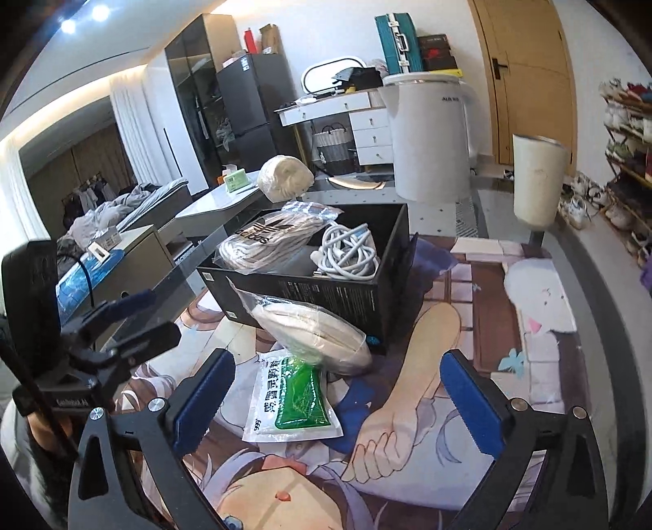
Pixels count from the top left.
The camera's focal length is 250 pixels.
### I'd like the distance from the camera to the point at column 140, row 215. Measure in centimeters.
I'd estimate 134.7 cm.

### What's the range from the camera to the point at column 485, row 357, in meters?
Around 0.165 m.

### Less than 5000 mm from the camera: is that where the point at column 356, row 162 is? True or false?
true

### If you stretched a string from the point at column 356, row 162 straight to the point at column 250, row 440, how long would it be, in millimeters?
It comes to 2258 mm.

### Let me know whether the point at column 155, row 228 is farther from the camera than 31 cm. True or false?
true

